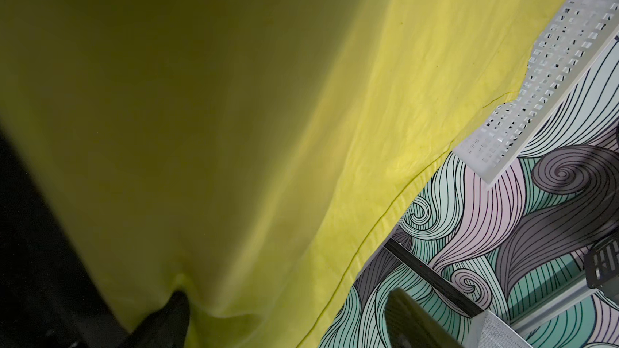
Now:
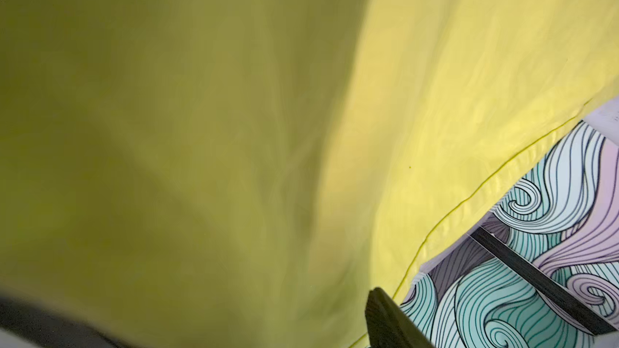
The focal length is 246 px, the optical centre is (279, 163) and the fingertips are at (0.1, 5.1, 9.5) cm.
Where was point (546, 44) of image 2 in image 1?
[424, 102]
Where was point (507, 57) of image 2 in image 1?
[401, 109]
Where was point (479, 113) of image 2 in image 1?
[386, 148]
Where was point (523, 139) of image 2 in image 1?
[416, 167]
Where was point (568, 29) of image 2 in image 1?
[437, 95]
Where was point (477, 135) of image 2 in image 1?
[385, 165]
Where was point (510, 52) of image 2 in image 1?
[402, 106]
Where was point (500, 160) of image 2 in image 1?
[402, 183]
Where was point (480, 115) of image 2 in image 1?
[387, 150]
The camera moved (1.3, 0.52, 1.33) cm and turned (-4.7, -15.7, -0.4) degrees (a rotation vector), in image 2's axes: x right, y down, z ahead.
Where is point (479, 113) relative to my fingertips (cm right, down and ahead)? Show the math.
Same point in image 1: (386, 148)
Lens distortion: small, but non-square pixels can throw off triangulation
Depth ≈ 11.0 cm
Right of the camera = (x - centre x) × depth / focal length = (479 - 279) × 11.0 / 246 = 8.9 cm
Down from the camera = (y - centre y) × depth / focal length = (113 - 163) × 11.0 / 246 = -2.2 cm
From the fingertips = (right, down, depth) - fingertips = (8.9, -2.2, 11.0) - (0.1, 5.1, 9.5) = (8.8, -7.3, 1.5) cm
Between the fingers? no
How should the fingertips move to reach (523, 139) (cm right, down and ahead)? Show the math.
Same point in image 1: (416, 167)
Lens distortion: small, but non-square pixels can throw off triangulation
Depth ≈ 15.2 cm
Right of the camera = (x - centre x) × depth / focal length = (523 - 279) × 15.2 / 246 = 15.1 cm
Down from the camera = (y - centre y) × depth / focal length = (139 - 163) × 15.2 / 246 = -1.5 cm
From the fingertips = (right, down, depth) - fingertips = (15.1, -1.5, 15.2) - (0.1, 5.1, 9.5) = (15.0, -6.6, 5.7) cm
Between the fingers? no
